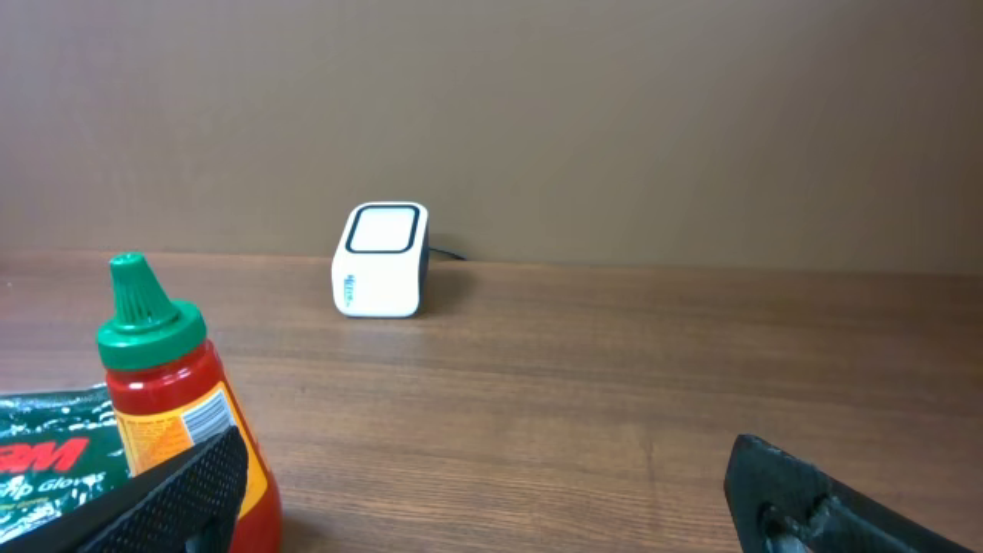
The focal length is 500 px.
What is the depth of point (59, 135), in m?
0.64
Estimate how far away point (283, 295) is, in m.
0.57
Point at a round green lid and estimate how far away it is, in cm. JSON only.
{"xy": [155, 329], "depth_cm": 20.8}
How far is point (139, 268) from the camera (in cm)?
20.9
